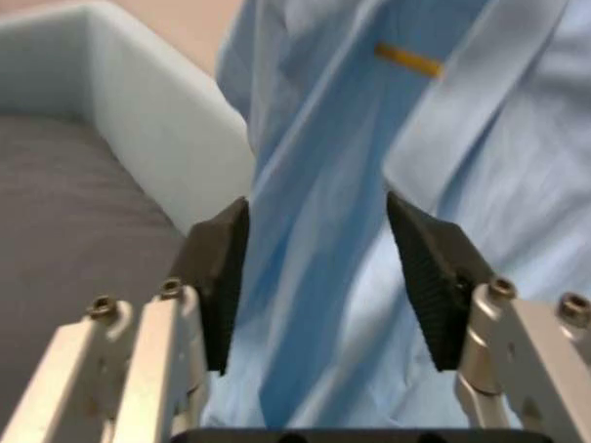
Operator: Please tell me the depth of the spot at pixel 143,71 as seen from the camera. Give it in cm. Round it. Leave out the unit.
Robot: 106
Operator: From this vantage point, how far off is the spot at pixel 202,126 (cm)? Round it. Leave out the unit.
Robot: 94
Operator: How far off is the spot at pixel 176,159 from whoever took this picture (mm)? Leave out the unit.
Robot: 1033
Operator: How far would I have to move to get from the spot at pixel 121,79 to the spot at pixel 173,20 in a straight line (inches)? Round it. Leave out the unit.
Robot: 11
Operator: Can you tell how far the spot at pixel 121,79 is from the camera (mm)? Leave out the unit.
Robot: 1138
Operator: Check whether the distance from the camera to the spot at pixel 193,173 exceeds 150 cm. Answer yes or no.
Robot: no
